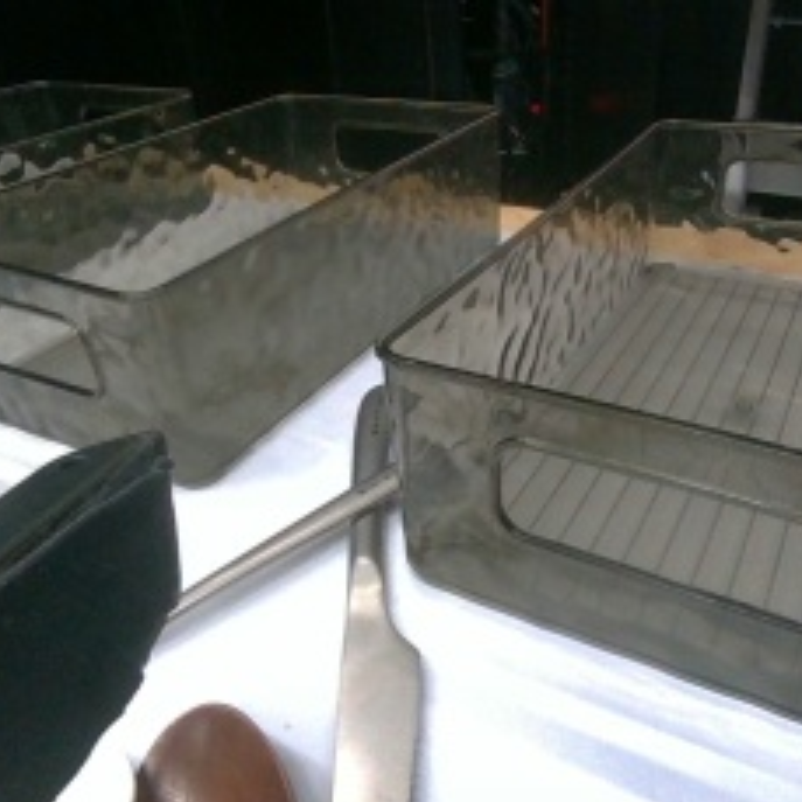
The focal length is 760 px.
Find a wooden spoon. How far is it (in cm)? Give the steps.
Position in the image: (215, 796)
Edges: (138, 772), (281, 772)
Apparent size = 281 - 138 = 143 px
Physical size: about 3.1 cm
Depth = focal length * physical size / apparent size = 760 * 3.1 / 143 = 16.5 cm
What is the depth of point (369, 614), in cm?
21.3
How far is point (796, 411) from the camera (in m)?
0.292
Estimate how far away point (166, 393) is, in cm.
25.0
